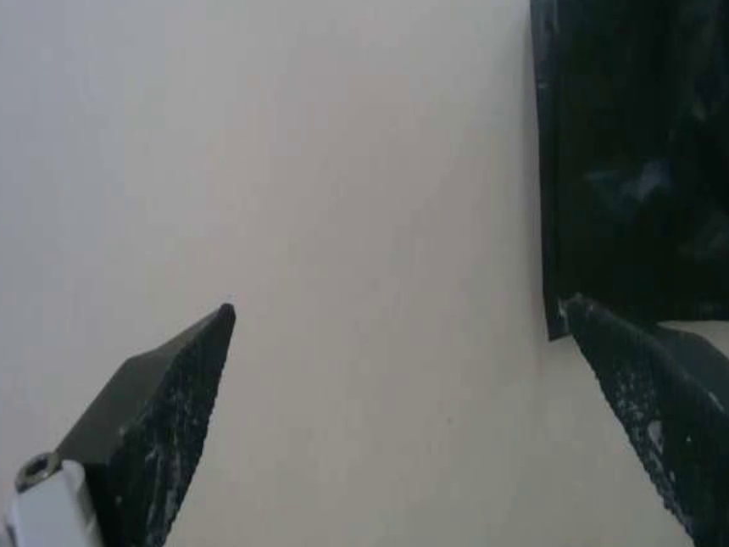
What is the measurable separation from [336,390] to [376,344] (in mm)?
65

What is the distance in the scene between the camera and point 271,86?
17.17 inches

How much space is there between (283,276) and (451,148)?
211mm

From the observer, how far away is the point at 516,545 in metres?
0.497

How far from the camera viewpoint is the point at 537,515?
490 millimetres

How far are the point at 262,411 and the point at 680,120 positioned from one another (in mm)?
506

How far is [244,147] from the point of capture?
0.449 metres

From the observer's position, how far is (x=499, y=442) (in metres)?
0.480

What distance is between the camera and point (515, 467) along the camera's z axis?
19.05 inches

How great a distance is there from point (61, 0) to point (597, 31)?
54.8cm

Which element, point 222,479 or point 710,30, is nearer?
point 710,30

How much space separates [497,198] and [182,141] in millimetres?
343

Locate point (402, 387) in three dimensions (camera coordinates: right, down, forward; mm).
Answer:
(44, 99, 479)

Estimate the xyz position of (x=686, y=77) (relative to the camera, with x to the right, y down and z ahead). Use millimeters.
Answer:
(311, -142, 394)

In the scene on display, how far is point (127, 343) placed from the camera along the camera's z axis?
1.631ft

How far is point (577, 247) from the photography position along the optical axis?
16.76 inches

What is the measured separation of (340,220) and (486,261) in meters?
0.162

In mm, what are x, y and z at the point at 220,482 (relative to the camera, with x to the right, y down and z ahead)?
(-182, 199, 525)

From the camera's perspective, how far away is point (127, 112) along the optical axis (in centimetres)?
45.5
